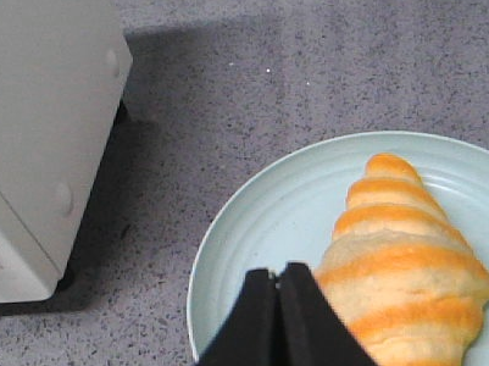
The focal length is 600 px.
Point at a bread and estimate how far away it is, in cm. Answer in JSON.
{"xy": [401, 277], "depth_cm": 27.3}
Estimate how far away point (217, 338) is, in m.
0.09
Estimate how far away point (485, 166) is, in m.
0.35
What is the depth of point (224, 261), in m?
0.34
